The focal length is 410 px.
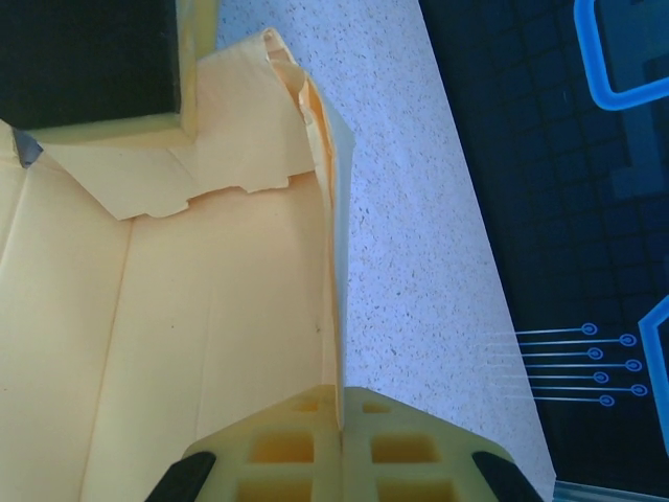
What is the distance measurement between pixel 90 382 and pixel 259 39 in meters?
0.12

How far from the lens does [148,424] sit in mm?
131

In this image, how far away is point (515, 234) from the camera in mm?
534

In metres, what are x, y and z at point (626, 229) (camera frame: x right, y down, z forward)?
(0.335, -0.030, 0.467)

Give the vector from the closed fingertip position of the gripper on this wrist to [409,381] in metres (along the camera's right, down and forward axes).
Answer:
(0.056, 0.065, 0.229)

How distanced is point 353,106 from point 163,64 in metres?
0.26

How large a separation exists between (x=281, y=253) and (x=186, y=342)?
0.141 ft

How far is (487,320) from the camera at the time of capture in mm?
482

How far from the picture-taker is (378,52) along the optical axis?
14.58 inches

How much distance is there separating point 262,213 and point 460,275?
0.34 m

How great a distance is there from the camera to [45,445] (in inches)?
4.94

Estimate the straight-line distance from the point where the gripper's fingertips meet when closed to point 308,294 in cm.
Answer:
4.1

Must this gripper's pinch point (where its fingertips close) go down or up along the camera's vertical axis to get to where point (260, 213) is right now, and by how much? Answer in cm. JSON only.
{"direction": "up", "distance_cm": 4.8}

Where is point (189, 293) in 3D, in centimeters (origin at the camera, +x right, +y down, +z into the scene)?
(-4.9, 1.3, 13.8)

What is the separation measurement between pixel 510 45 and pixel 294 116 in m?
0.45

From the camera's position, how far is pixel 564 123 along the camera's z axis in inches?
18.13

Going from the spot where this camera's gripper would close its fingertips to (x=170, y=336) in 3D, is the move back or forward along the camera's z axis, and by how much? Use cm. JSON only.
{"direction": "forward", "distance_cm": 4.3}

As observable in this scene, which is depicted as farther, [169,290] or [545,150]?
[545,150]

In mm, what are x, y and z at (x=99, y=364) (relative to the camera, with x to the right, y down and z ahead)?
(-81, 38, 140)

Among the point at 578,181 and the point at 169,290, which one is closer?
the point at 169,290

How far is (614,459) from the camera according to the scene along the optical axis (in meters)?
0.57

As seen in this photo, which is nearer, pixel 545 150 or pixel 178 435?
pixel 178 435

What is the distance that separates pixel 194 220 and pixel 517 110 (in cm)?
45.6

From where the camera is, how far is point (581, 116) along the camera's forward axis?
1.476ft

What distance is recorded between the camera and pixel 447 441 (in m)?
0.07

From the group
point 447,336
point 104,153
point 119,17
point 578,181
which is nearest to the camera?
point 119,17

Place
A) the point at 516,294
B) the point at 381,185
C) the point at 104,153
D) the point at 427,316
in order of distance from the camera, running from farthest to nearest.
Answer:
the point at 516,294, the point at 427,316, the point at 381,185, the point at 104,153
